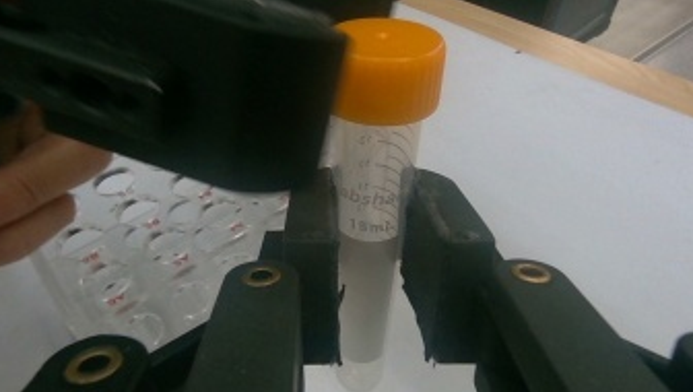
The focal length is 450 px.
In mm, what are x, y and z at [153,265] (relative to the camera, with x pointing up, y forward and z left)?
(-25, 162, 71)

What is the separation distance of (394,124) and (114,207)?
150 millimetres

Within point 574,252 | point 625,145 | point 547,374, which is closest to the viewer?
point 547,374

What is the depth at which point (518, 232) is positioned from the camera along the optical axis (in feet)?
0.86

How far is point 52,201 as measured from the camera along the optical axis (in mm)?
148

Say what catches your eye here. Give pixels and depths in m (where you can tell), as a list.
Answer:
- clear plastic rack (139, 265)
- tube (372, 203): 0.086 m

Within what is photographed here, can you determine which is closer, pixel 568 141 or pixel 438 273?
pixel 438 273

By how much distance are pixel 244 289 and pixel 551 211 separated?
250 millimetres

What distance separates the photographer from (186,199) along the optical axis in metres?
0.19

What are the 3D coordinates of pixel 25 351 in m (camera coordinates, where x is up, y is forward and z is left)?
(-0.074, 0.205, 0.153)

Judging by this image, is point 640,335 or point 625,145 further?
point 625,145

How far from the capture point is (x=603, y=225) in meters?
0.27

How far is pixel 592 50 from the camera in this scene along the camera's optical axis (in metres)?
0.46

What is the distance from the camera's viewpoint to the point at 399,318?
220 mm

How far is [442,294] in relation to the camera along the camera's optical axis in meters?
0.08

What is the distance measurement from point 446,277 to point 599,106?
342mm

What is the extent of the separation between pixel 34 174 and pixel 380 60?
0.13 metres

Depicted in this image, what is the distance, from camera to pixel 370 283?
0.330 feet
